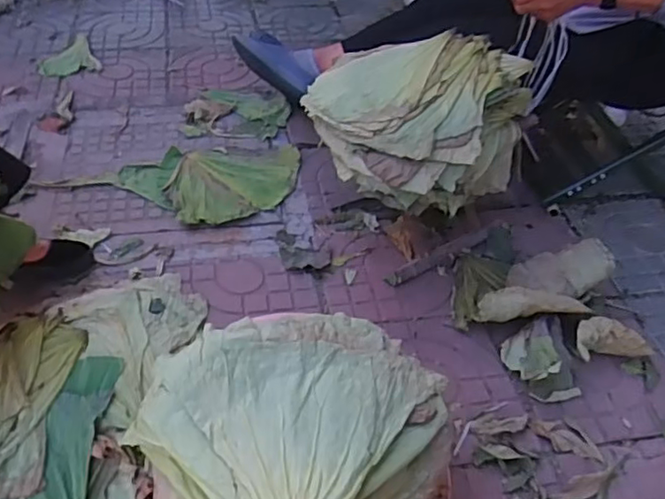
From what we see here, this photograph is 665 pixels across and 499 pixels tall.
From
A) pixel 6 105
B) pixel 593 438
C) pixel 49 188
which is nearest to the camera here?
pixel 593 438

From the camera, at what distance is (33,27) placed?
2.135 metres

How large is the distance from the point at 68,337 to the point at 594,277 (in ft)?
3.156

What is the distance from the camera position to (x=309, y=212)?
143.7cm

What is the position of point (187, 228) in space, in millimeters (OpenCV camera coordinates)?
(-335, -48, 1381)

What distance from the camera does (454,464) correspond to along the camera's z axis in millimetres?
992

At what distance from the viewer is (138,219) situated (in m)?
1.413

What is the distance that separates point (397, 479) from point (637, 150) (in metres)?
1.073

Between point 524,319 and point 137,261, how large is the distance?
80.3 centimetres

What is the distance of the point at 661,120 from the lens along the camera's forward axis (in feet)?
5.580

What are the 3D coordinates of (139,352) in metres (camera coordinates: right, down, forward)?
(-0.329, 0.175, 1.020)

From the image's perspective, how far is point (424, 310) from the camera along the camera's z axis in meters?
1.216

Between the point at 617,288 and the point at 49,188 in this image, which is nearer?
the point at 617,288

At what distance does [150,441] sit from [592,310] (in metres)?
0.823

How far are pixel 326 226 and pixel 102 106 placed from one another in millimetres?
841

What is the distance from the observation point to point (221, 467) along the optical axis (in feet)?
2.373

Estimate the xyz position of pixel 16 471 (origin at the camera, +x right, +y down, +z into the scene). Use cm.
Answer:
(-45.4, 31.8, 85.7)

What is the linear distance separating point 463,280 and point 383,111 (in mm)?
412

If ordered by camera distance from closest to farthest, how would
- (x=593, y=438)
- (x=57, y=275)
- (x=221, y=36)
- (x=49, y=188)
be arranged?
1. (x=593, y=438)
2. (x=57, y=275)
3. (x=49, y=188)
4. (x=221, y=36)

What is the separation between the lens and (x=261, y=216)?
1.427 metres

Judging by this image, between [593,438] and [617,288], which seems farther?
[617,288]

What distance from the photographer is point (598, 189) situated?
1528 mm

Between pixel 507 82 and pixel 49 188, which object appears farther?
pixel 49 188
